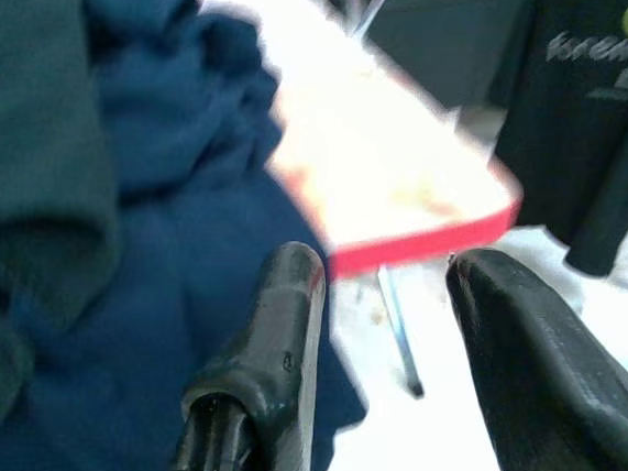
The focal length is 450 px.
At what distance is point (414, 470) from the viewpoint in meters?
0.78

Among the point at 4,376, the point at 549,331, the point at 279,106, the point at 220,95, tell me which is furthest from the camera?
the point at 279,106

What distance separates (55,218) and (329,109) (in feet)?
0.65

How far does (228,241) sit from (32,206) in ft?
0.21

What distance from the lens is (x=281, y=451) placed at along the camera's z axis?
60 millimetres

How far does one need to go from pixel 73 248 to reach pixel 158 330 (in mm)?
34

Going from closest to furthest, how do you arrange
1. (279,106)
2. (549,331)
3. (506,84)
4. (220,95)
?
(549,331)
(220,95)
(279,106)
(506,84)

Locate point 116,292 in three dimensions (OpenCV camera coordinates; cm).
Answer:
(-5.7, 1.6, 12.7)

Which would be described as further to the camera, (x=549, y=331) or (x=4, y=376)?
(x=4, y=376)

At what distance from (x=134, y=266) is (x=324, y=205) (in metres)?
0.09

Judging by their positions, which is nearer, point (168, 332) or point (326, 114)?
point (168, 332)

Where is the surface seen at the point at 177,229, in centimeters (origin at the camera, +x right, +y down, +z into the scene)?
(-4.7, -0.2, 15.4)

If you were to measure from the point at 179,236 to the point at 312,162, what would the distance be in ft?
0.32

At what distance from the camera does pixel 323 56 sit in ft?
1.22

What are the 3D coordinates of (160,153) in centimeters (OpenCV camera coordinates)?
(-5.9, -3.1, 17.0)

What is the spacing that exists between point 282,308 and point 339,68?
1.011ft

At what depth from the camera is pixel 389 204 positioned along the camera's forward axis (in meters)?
0.20

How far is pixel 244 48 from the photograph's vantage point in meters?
0.26

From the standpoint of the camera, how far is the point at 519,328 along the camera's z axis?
68 mm

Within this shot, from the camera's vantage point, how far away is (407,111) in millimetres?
274

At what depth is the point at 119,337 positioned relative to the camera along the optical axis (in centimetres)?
12.7

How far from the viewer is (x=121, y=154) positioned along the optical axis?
0.16 m

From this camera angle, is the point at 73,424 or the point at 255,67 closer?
the point at 73,424
